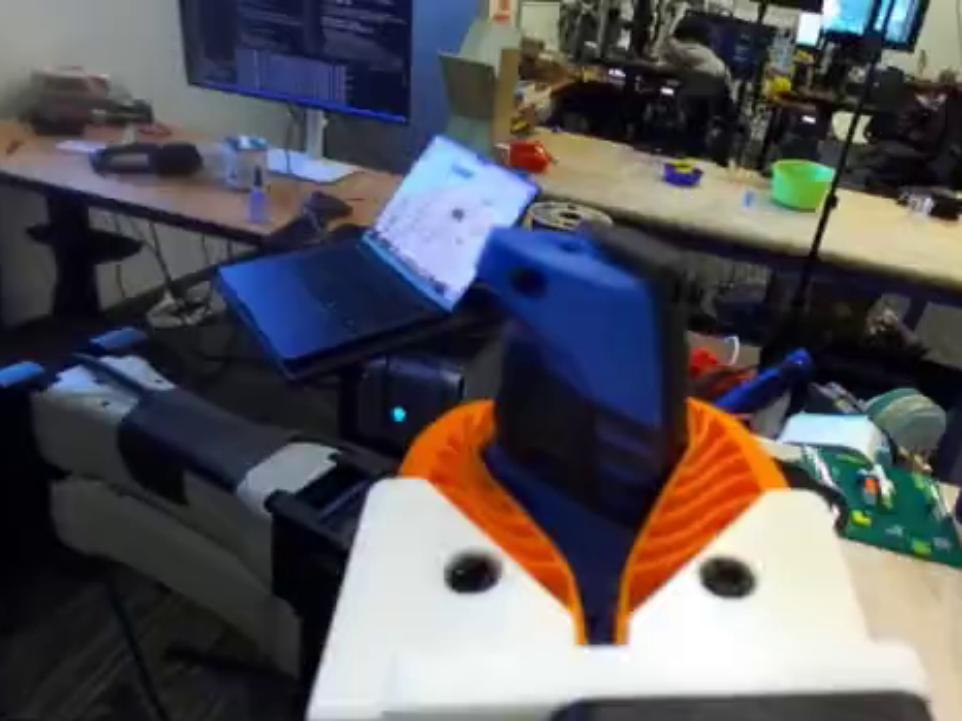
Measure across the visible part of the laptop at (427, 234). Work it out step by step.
True span ≈ 41.7 cm
Edge pixels: (260, 337), (523, 177)
Apparent span = √((523 - 260)² + (337 - 177)²) = 308 px
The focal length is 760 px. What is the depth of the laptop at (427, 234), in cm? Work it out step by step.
Distance = focal length × true span / apparent span = 760 × 41.7 / 308 = 102.9 cm
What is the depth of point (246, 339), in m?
2.649
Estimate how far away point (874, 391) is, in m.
2.229
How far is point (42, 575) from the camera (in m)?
1.628
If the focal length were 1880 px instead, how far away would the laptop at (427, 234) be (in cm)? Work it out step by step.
Distance = focal length × true span / apparent span = 1880 × 41.7 / 308 = 254.5 cm
